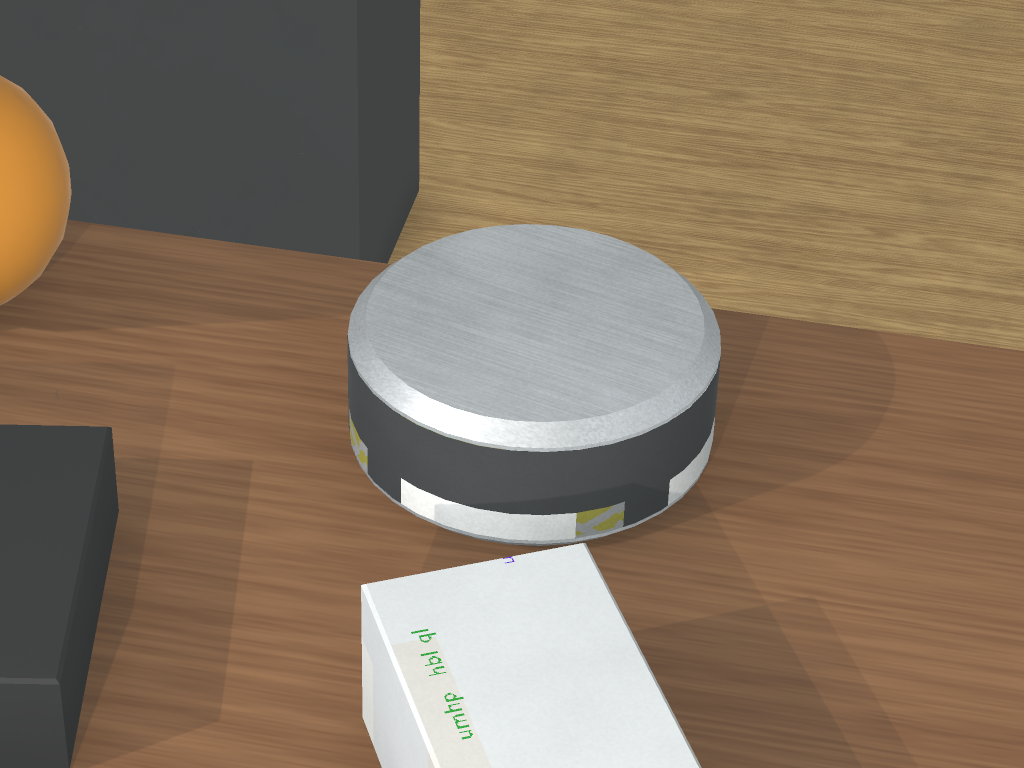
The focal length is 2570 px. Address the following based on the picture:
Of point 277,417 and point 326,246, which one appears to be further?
point 326,246

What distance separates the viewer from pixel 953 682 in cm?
54.2

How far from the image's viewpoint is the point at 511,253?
1.980ft

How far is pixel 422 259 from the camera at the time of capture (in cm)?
60.0

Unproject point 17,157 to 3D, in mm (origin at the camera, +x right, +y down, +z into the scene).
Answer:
(-117, -53, 606)

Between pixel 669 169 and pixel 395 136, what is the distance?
0.898ft

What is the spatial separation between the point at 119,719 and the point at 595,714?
10.8cm

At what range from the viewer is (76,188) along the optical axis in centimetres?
189.2

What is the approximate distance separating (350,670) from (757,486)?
0.111 m

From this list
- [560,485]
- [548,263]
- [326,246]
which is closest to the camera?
[560,485]

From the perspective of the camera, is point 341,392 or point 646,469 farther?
point 341,392

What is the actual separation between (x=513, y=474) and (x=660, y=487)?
0.037 m

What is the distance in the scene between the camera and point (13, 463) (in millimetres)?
551

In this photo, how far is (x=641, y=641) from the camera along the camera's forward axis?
0.549 m

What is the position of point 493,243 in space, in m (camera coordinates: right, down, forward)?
(-0.004, -0.033, 0.607)

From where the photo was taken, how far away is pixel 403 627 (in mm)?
495

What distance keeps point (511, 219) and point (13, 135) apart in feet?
4.735

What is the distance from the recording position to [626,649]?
0.492m

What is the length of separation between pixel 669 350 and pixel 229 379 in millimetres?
113

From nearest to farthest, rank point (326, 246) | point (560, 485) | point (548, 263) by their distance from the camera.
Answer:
point (560, 485) < point (548, 263) < point (326, 246)

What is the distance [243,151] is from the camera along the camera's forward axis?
184.3 cm

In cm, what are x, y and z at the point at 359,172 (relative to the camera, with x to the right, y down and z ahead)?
(-10.9, -15.1, 183.6)
